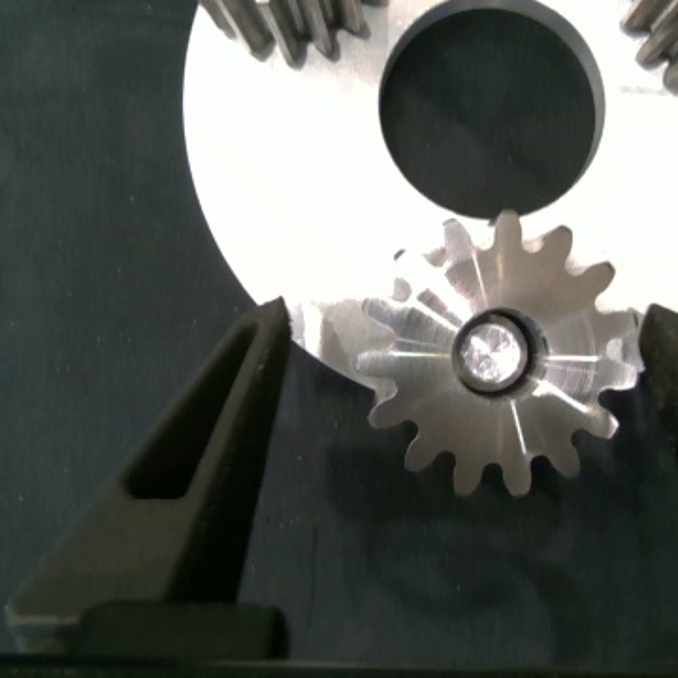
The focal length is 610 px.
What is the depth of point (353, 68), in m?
0.134
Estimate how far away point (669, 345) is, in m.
0.108
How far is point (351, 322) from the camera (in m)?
0.136
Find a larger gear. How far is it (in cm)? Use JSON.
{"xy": [503, 356], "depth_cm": 11.1}
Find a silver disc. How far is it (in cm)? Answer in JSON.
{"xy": [315, 209], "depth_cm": 13.5}
